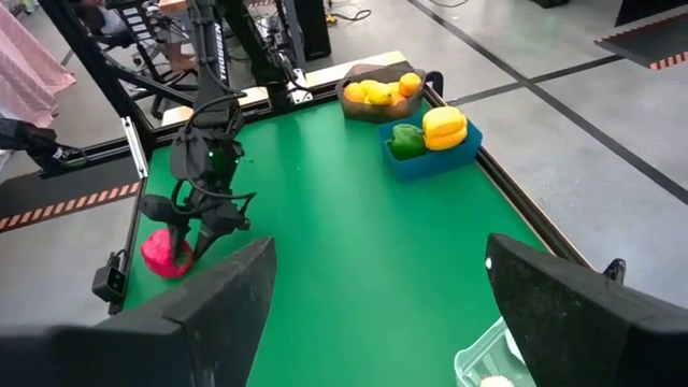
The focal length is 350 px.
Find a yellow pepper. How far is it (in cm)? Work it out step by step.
Location: (445, 123)
Endpoints: (423, 128), (467, 128)
Apparent size = 467 - 423 = 44 px
True size ≈ 8.6 cm
Depth = focal length · true size / apparent size = 350 · 8.6 / 44 = 68.4 cm
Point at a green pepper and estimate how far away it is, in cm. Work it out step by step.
Location: (406, 144)
Endpoints: (387, 144), (423, 137)
Apparent size = √((423 - 387)² + (144 - 137)²) = 37 px
True size ≈ 6.8 cm
Depth = focal length · true size / apparent size = 350 · 6.8 / 37 = 64.3 cm
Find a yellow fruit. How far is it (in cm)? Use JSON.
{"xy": [410, 81], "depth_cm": 79.2}
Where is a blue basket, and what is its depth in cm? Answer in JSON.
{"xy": [431, 165], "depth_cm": 68.5}
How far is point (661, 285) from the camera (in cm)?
127.7
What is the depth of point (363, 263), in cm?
59.3
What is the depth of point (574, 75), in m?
2.25
